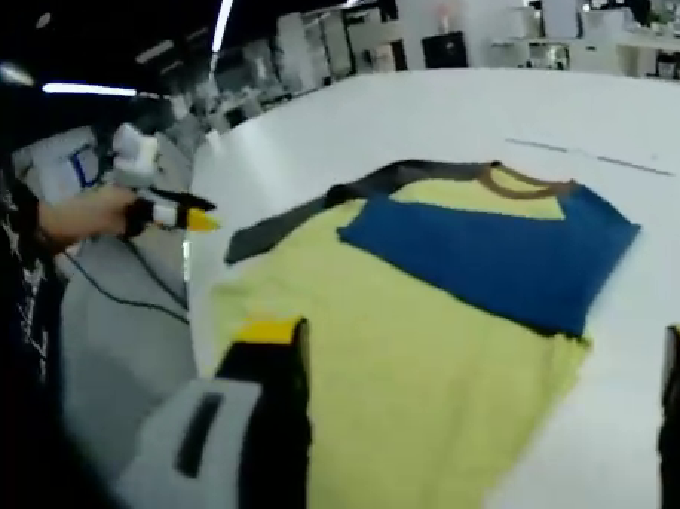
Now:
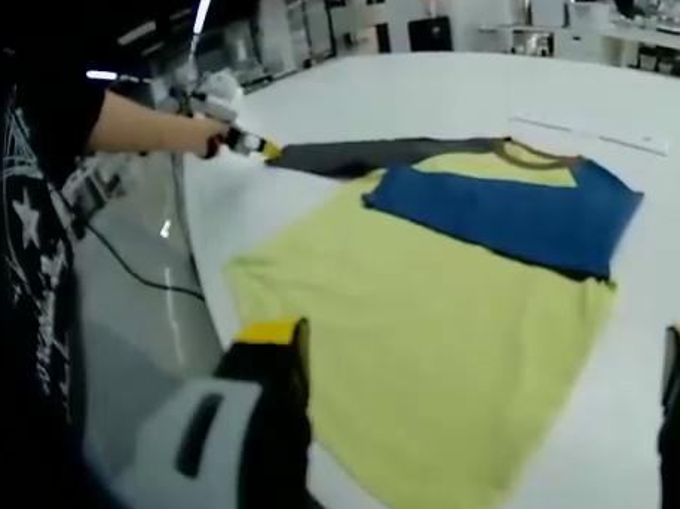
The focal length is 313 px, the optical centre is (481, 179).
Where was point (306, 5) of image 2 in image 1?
[324, 23]
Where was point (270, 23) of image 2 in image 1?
[289, 41]
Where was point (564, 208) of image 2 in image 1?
[545, 246]
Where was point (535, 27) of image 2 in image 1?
[549, 39]
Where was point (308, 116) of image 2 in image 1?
[309, 139]
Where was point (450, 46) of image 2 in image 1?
[465, 62]
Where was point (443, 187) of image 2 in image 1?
[416, 221]
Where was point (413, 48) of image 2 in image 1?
[428, 64]
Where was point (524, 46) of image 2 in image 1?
[542, 59]
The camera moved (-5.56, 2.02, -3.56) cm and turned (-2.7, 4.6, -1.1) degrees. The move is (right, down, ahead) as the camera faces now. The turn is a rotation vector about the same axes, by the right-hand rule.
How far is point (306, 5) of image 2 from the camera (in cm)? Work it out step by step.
Match in image 1: (324, 23)
Lens distortion: too large to triangulate
Estimated depth ≈ 474.9 cm
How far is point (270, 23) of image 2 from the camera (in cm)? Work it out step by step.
Match in image 1: (289, 41)
Lens distortion: too large to triangulate
Estimated depth ≈ 432.3 cm
